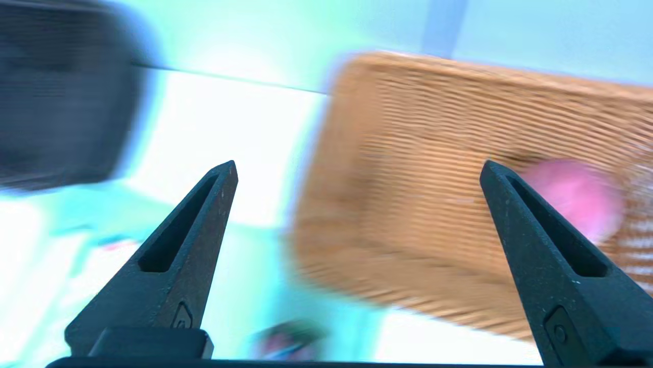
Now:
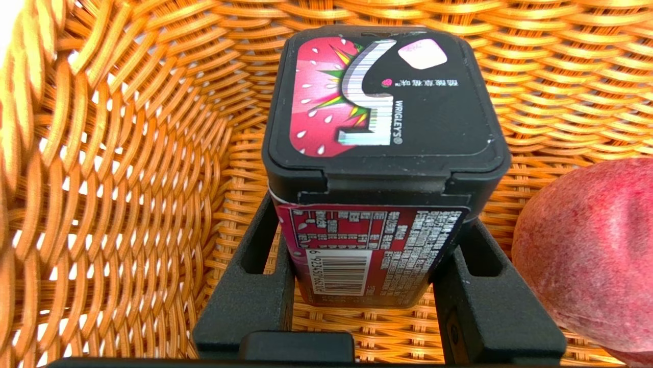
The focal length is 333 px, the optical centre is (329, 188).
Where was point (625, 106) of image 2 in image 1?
[573, 143]
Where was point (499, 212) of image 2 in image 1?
hidden
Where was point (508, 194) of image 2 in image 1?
hidden
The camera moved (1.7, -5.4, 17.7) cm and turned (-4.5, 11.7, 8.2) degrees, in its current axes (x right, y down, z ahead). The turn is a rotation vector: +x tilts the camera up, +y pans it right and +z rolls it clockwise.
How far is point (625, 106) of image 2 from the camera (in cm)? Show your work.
Same point in image 1: (573, 143)
Lens distortion: small
Corrected for the turn = (573, 143) rotated by (4.5, -11.7, -8.2) degrees = (475, 96)
Parallax in x = 475 − 625 = -150 px
Pixels from centre = 475 − 329 = 146 px
Depth = (focal length × move right − pixels from centre × move ahead) / parallax = (333 × 1.7 − 146 × 17.7) / (-150) = (566.1 − 2584.2) / (-150) = -2018.1 / (-150) = 13.5 cm
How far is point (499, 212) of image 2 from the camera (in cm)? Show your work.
Same point in image 1: hidden, so can't triangulate
Depth by eye ≈ 15.7 cm
